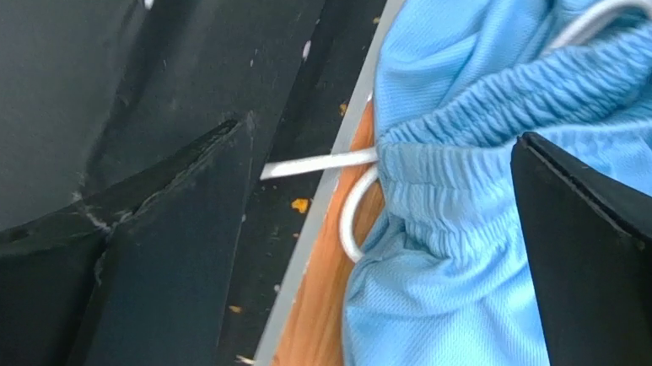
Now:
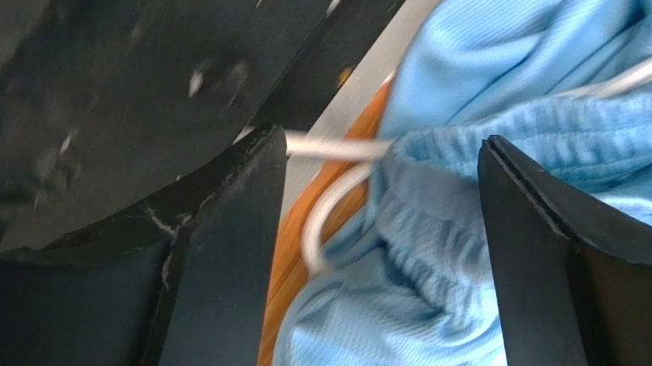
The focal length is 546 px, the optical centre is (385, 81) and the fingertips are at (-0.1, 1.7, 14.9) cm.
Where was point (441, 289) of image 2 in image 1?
[441, 240]
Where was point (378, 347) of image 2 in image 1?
[408, 301]
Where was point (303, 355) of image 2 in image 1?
[359, 326]
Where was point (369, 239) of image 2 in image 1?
[395, 225]
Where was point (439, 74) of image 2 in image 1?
[407, 83]
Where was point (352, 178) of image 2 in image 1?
[366, 179]
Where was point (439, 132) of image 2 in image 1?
[413, 123]
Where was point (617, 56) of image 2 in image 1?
[552, 30]
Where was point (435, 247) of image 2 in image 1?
[425, 206]
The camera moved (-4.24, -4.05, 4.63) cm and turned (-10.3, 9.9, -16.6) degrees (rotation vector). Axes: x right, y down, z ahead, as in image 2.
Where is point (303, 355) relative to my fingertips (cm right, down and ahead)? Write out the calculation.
In image 1: (359, 326)
Lens distortion: small
With the camera's turn undone = (359, 326) rotated by (10.3, -9.9, 16.6) degrees = (214, 193)
Parallax in y = 193 - 355 = -162 px
Pixels from centre = 193 - 81 = 112 px
Depth = (focal length × move down - pixels from centre × move ahead) / parallax = (546 × (-4.05) - 112 × 4.63) / (-162) = (-2211.3 - 518.56) / (-162) = -2729.86 / (-162) = 16.9 cm
Right of the camera = (x - centre x) × depth / focal length = (303 - 385) × 16.9 / 546 = -2.5 cm
Down from the camera = (y - centre y) × depth / focal length = (355 - 81) × 16.9 / 546 = 8.5 cm
From the fingertips = (right, down, depth) - fingertips = (-2.5, 8.5, 16.9) - (-0.1, 1.7, 14.9) = (-2.4, 6.8, 2.0) cm
Between the fingers? no
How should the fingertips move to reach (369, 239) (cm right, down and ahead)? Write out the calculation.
In image 1: (395, 225)
Lens distortion: small
With the camera's turn undone = (395, 225) rotated by (10.3, -9.9, 16.6) degrees = (275, 110)
Parallax in y = 110 - 239 = -129 px
Pixels from centre = 110 - 81 = 29 px
Depth = (focal length × move down - pixels from centre × move ahead) / parallax = (546 × (-4.05) - 29 × 4.63) / (-129) = (-2211.3 - 134.27) / (-129) = -2345.57 / (-129) = 18.2 cm
Right of the camera = (x - centre x) × depth / focal length = (369 - 385) × 18.2 / 546 = -0.5 cm
Down from the camera = (y - centre y) × depth / focal length = (239 - 81) × 18.2 / 546 = 5.3 cm
From the fingertips = (right, down, depth) - fingertips = (-0.5, 5.3, 18.2) - (-0.1, 1.7, 14.9) = (-0.4, 3.6, 3.3) cm
Between the fingers? no
